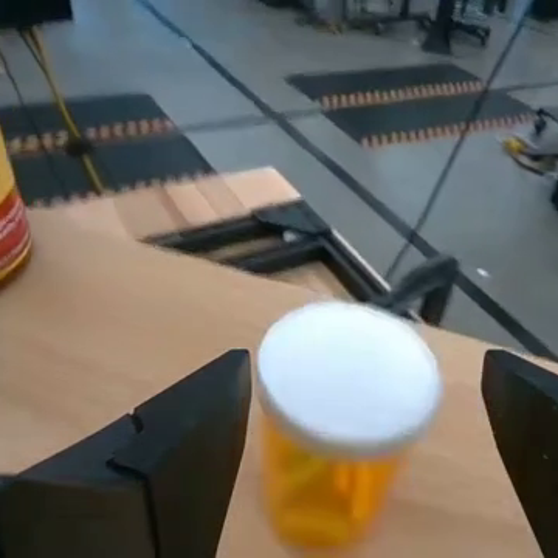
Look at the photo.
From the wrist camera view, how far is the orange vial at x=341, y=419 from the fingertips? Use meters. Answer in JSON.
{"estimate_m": 0.013}
